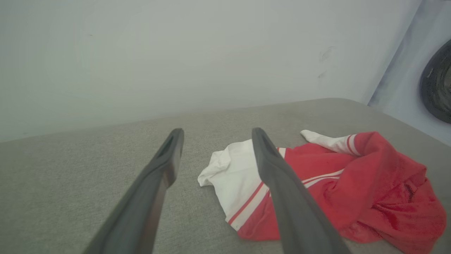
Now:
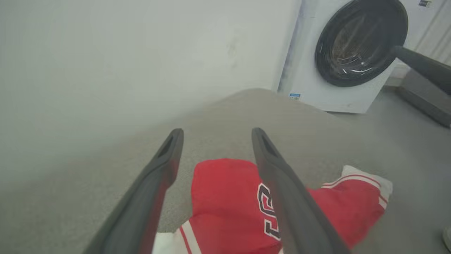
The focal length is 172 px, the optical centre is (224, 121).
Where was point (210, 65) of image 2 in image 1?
[300, 70]
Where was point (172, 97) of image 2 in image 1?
[259, 93]
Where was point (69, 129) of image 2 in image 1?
[182, 98]
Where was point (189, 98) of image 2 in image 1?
[273, 97]
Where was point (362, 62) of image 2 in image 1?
out of view
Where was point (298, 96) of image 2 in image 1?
hidden
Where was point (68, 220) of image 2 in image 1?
[190, 145]
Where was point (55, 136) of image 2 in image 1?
[172, 100]
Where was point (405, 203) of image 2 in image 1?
out of view
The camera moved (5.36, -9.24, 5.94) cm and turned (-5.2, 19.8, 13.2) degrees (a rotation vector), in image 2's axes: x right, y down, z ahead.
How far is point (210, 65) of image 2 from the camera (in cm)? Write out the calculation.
Match in image 1: (300, 70)
Lens distortion: small
Without the rotation = (300, 70) rotated by (5.2, -19.8, -13.2) degrees = (224, 48)
Parallax in y = 48 - 65 = -17 px
Pixels from centre = 48 - 121 = -73 px
Depth = (focal length * move down - pixels from centre * move ahead) / parallax = (172 * (-9.24) - (-73) * 5.94) / (-17) = (-1589.28 - (-433.62)) / (-17) = -1155.66 / (-17) = 68.0 cm
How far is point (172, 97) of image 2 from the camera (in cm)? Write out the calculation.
Match in image 1: (259, 93)
Lens distortion: small
Without the rotation = (259, 93) rotated by (5.2, -19.8, -13.2) degrees = (190, 76)
Parallax in y = 76 - 97 = -21 px
Pixels from centre = 76 - 121 = -45 px
Depth = (focal length * move down - pixels from centre * move ahead) / parallax = (172 * (-9.24) - (-45) * 5.94) / (-21) = (-1589.28 - (-267.3)) / (-21) = -1321.98 / (-21) = 63.0 cm
